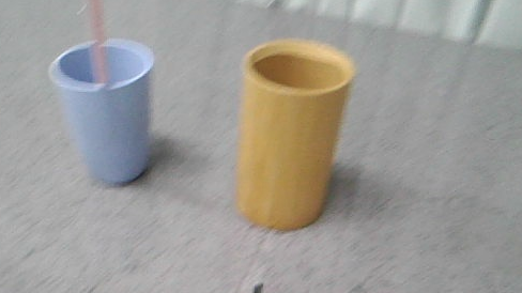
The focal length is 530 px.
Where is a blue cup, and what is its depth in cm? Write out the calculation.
Pixel: (106, 114)
Edge pixels: (63, 111), (149, 111)
Size in pixels = 149 - 63 = 86 px
Physical size: about 6.9 cm
Distance = focal length * physical size / size in pixels = 530 * 6.9 / 86 = 42.5 cm
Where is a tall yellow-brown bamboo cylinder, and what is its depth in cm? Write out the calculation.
Pixel: (296, 79)
Edge pixels: (262, 224), (305, 41)
Size in pixels = sqrt((305 - 262)^2 + (224 - 41)^2) = 188 px
Physical size: about 15.0 cm
Distance = focal length * physical size / size in pixels = 530 * 15.0 / 188 = 42.3 cm
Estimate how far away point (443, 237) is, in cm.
44.5
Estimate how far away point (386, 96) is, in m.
0.618
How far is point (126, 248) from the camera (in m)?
0.425
